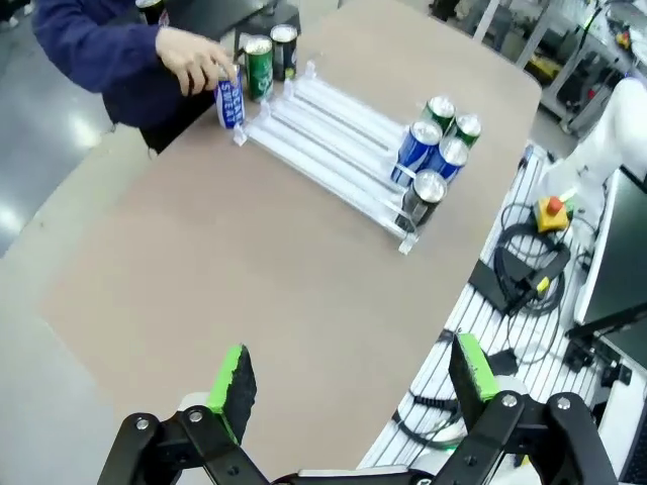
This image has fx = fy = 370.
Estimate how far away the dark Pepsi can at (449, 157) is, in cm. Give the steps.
Real size: about 4.6 cm
Opposite edges: (438, 148), (462, 167)
Size in the image = sqrt((462 - 438)^2 + (167 - 148)^2) = 31 px
Depth = focal length * real size / size in the image = 370 * 4.6 / 31 = 54.9 cm
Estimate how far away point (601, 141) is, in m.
0.651
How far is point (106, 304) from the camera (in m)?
0.529
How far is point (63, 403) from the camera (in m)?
1.186
